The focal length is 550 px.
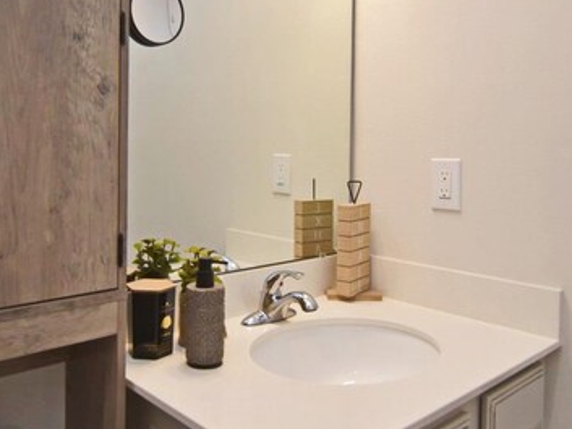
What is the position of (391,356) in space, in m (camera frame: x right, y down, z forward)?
(0.25, 0.34, 1.38)

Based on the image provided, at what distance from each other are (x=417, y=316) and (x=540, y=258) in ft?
1.07

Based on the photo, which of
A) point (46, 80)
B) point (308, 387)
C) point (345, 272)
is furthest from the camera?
point (345, 272)

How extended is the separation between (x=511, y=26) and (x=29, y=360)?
1.31 m

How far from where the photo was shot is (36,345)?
0.88 m

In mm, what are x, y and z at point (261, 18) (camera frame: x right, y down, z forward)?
(-69, -549, 1492)

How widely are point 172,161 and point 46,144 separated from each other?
1.52ft

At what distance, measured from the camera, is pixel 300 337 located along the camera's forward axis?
1.36 metres

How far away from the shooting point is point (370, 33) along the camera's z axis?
1.61 meters

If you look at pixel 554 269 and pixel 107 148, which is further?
pixel 554 269

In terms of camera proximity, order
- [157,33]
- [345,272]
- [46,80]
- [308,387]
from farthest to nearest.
[345,272] → [157,33] → [308,387] → [46,80]

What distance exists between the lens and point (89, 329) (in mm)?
940

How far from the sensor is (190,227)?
1.35m

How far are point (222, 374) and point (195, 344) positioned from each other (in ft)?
0.26

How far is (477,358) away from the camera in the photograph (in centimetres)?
119

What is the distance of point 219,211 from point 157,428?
0.55 metres

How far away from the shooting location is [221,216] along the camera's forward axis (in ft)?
4.67

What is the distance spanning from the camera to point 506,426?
1.18 metres

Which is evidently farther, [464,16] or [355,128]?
[355,128]

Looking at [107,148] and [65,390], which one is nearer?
[107,148]

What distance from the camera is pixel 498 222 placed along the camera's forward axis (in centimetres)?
139

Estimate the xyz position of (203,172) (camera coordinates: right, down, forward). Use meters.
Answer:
(-0.21, -0.11, 1.38)

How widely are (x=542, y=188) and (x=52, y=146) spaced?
1.07 meters
